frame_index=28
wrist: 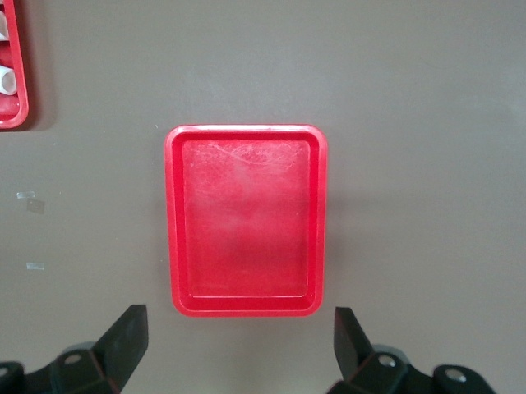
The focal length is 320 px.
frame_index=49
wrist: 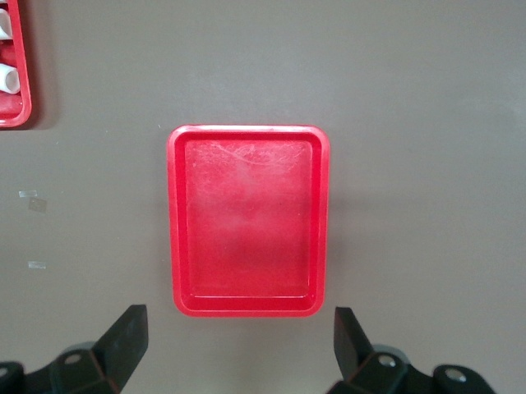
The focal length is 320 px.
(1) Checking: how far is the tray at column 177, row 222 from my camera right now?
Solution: 53.8cm
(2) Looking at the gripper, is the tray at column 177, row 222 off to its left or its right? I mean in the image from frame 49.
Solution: left
